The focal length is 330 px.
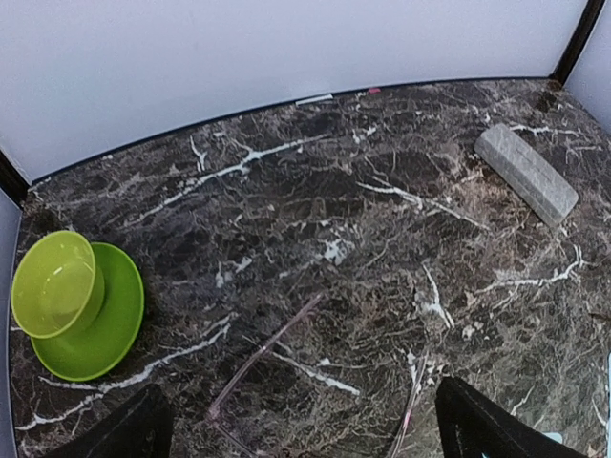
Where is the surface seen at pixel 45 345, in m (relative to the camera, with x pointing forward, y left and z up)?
(0.256, 0.263, -0.121)

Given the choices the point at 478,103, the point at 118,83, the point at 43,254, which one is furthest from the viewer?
the point at 478,103

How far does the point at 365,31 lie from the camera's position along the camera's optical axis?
1.342ft

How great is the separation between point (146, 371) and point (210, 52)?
379 millimetres

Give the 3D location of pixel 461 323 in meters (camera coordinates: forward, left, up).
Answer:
(0.286, -0.162, -0.092)

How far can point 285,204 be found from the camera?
14.24 inches

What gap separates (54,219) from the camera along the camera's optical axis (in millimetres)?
356

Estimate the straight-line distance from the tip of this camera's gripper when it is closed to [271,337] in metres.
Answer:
0.199

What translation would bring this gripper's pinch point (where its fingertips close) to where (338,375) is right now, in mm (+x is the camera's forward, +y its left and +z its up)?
(173, -33, -73)

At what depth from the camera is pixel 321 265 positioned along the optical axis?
32.2cm

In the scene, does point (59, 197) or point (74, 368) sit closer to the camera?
point (74, 368)

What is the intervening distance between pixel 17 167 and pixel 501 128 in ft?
2.403

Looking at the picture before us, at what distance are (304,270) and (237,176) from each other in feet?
0.478

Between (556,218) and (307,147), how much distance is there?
1.105 feet

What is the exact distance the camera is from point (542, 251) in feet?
1.068

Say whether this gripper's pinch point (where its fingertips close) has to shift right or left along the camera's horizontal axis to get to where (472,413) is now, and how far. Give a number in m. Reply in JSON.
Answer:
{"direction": "right", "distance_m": 0.044}

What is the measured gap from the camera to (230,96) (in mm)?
443

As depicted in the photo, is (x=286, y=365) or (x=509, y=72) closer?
(x=286, y=365)

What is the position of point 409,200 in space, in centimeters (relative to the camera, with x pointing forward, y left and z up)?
(36.3, -12.9, 3.4)

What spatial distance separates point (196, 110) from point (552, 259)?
52.2 centimetres

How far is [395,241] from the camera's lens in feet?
1.101

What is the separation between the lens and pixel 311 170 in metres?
0.388

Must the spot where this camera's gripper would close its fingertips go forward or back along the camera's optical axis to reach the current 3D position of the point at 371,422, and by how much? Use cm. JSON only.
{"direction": "forward", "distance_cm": 15.0}

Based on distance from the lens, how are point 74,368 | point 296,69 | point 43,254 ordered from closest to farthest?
1. point 74,368
2. point 43,254
3. point 296,69

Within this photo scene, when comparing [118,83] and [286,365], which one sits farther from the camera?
[118,83]

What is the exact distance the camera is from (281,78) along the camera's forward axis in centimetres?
44.3

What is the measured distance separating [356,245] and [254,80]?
27.8 centimetres
